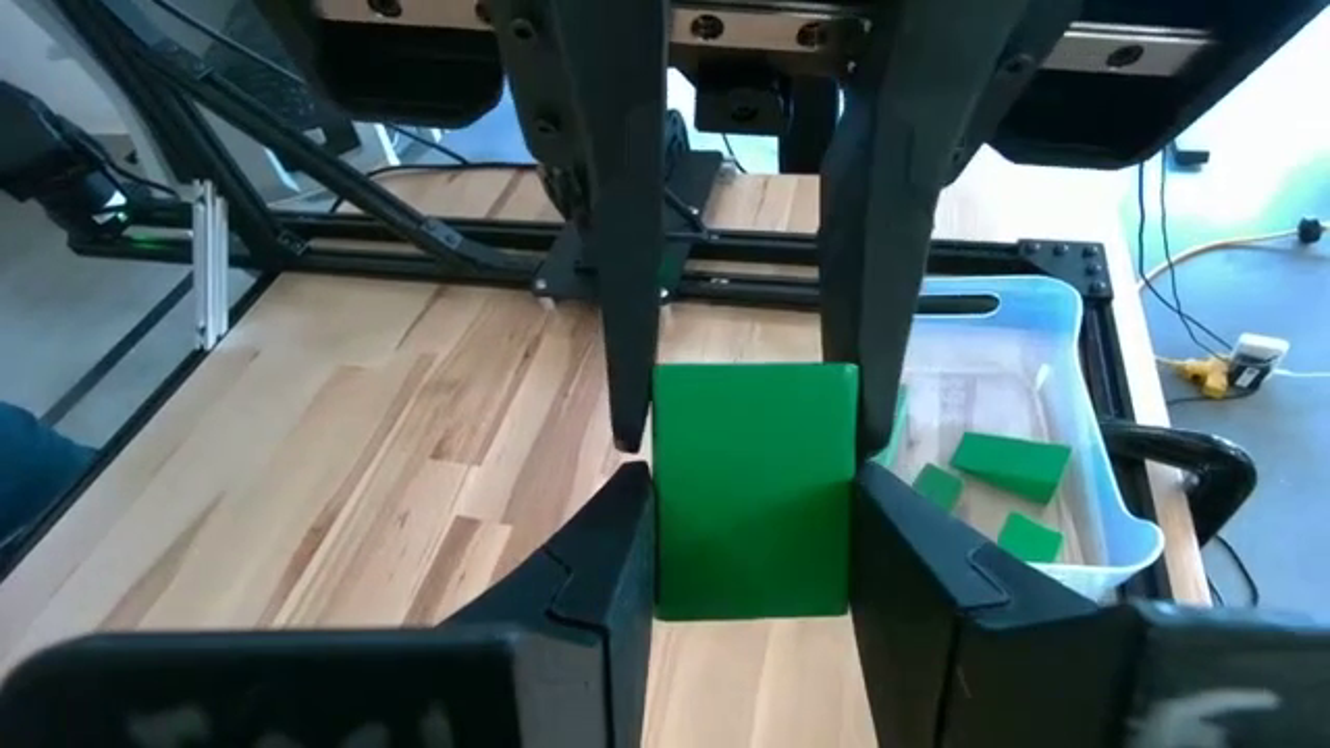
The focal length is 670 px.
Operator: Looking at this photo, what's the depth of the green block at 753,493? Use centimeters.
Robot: 9.7 cm
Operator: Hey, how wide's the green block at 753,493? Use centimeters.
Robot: 2.8 cm
